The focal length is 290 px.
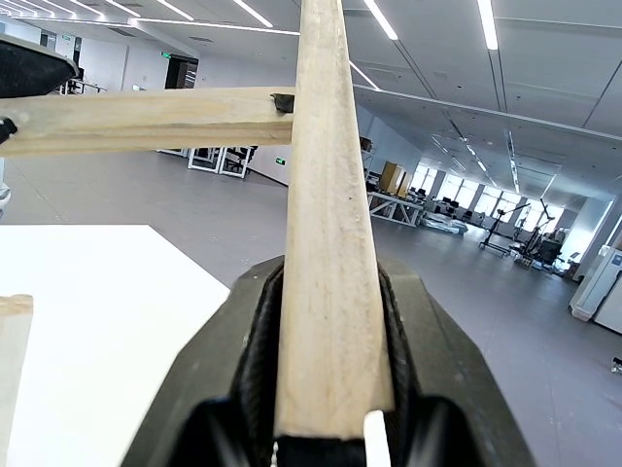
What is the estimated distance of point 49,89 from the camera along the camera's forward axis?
139 mm

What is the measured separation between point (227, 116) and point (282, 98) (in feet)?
0.08

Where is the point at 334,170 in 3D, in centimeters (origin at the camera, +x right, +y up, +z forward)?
(0.3, 2.3, 8.7)

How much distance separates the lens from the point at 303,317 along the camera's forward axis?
0.07 meters

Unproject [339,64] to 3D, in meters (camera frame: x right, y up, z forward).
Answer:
(0.006, 0.069, 0.111)

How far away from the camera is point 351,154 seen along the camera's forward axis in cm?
9.2

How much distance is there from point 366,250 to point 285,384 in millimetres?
36

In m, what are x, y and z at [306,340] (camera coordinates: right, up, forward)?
(-0.004, -0.020, 0.064)

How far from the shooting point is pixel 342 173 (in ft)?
0.28

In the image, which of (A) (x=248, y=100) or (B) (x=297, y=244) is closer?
(B) (x=297, y=244)

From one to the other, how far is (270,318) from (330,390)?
0.02 metres

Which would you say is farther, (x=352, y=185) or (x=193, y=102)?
(x=193, y=102)

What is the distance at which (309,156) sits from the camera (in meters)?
0.09

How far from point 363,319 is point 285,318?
1.8cm

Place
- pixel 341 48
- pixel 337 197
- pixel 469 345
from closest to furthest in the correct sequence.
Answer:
pixel 469 345, pixel 337 197, pixel 341 48

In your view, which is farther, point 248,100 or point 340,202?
point 248,100

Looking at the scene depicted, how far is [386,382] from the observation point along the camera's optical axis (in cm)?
6.2

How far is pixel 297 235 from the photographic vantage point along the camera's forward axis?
0.248ft

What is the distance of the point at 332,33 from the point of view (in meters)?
0.12

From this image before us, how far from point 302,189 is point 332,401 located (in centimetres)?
5.5

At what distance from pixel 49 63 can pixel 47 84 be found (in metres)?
0.01

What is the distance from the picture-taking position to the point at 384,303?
70mm

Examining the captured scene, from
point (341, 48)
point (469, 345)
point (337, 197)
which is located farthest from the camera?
point (341, 48)
